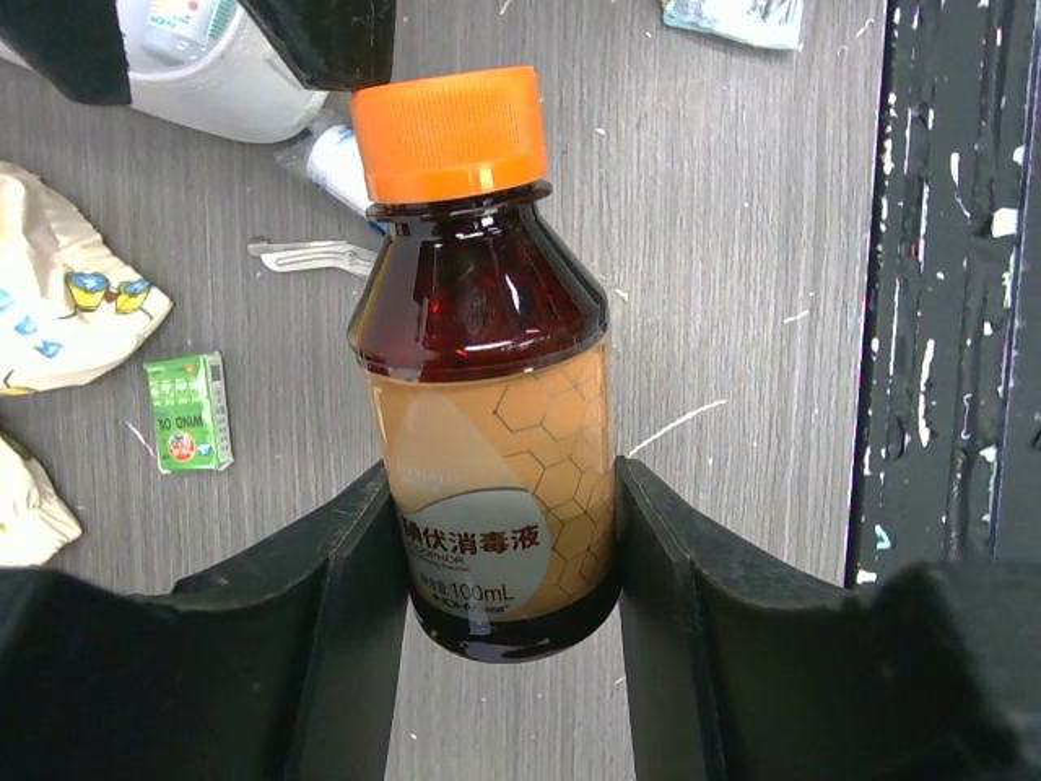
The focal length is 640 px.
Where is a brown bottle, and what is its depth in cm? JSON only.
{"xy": [479, 326], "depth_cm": 9.1}
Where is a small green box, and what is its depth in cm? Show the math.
Pixel: (186, 386)
Edge pixels: (182, 356), (197, 469)
Span in pixels = √((197 - 182)² + (469 - 356)²) = 114 px
Real span ≈ 5.8 cm
Distance = focal length × real span / span in pixels = 640 × 5.8 / 114 = 32.6 cm
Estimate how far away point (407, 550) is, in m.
0.119
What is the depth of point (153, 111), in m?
0.297
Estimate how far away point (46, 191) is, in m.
0.320
